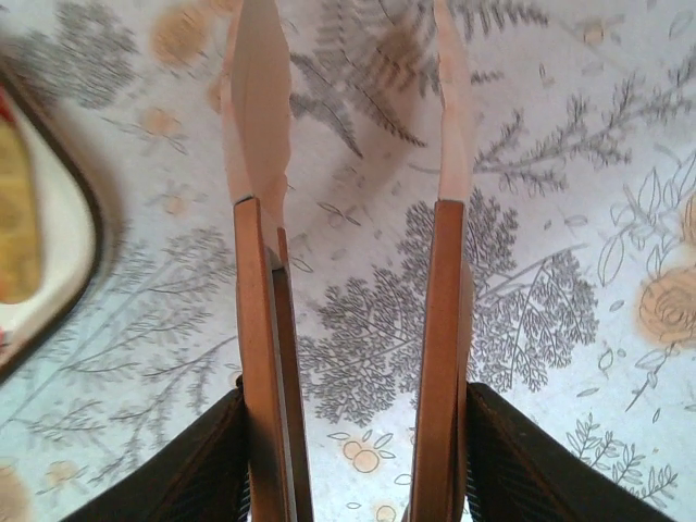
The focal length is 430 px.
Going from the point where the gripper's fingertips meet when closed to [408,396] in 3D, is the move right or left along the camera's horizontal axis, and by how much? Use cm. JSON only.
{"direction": "right", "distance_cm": 2.3}

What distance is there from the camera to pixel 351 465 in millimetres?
184

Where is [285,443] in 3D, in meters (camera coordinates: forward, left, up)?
(0.085, 0.013, -0.036)

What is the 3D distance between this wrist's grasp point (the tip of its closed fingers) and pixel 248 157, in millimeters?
67

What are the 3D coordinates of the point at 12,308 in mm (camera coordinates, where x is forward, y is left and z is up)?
(208, 167, -21)

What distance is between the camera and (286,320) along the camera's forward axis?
112 mm

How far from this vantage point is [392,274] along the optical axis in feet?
0.60

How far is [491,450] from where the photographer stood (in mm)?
75

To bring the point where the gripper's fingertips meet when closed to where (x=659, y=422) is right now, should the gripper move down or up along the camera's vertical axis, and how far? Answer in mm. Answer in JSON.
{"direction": "down", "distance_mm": 30}

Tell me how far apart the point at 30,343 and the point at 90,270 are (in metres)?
0.04

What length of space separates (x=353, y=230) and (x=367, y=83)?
6.5cm

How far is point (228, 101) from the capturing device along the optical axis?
0.352 feet

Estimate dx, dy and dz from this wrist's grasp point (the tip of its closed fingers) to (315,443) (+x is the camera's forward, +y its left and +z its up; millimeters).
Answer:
(91, 17, -47)

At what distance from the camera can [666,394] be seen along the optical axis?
166mm

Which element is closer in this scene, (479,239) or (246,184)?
(246,184)

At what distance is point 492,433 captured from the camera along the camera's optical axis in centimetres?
7.3

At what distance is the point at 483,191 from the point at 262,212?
10.9 cm

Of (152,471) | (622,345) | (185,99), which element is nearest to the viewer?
(152,471)

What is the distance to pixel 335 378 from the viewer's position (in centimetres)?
18.6

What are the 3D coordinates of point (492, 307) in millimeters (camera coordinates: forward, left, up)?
(177, -59, -18)

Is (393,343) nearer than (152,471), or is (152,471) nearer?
(152,471)

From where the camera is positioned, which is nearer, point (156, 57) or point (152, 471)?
point (152, 471)

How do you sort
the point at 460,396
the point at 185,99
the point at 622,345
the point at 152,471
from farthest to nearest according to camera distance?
the point at 185,99, the point at 622,345, the point at 460,396, the point at 152,471

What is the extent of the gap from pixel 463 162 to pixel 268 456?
81mm

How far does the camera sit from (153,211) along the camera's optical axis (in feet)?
0.66

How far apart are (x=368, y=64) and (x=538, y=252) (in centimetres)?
11.0

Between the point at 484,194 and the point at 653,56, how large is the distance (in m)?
0.09
